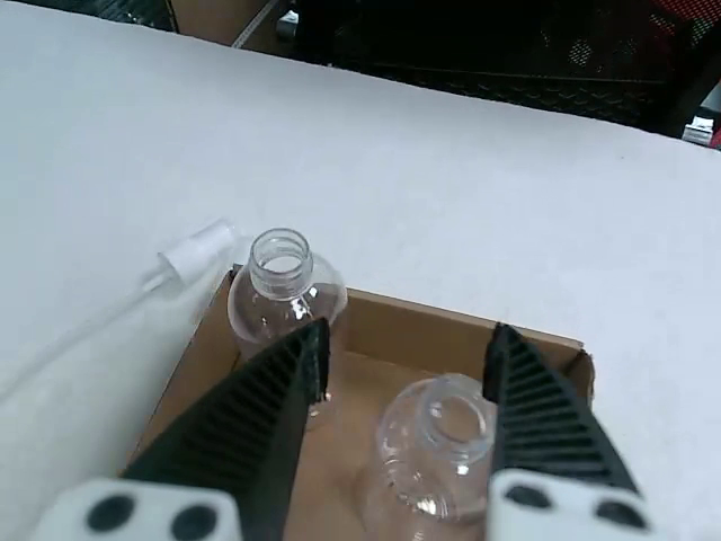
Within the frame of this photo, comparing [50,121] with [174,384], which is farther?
[50,121]

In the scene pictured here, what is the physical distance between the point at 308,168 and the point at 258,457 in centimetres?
28.6

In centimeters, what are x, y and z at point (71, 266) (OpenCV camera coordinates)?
(-17.6, -0.3, 30.1)

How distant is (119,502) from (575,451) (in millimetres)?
72

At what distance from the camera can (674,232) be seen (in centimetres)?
33.0

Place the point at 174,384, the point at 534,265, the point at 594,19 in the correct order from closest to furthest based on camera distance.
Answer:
the point at 174,384
the point at 534,265
the point at 594,19

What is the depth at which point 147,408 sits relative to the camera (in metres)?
0.252

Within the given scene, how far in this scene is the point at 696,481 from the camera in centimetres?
24.1

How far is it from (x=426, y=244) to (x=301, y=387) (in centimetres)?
21.3

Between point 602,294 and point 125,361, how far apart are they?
0.882 ft

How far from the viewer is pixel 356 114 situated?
39.2cm

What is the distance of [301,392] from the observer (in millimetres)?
117

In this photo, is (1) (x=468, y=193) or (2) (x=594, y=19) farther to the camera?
(2) (x=594, y=19)

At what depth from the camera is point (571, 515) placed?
0.237ft

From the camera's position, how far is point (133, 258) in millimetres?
305

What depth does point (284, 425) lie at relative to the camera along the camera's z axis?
0.336 ft

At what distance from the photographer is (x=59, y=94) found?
1.304 ft

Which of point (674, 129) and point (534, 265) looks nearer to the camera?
point (534, 265)

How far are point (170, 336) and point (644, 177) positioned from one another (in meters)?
0.329

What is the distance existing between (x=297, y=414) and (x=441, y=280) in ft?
0.655

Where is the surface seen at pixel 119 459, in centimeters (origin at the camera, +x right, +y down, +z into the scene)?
(-11.7, 8.8, 23.8)

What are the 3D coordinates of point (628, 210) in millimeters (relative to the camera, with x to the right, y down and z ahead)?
(172, -40, 341)

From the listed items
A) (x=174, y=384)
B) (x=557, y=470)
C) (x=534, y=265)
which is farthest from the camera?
(x=534, y=265)
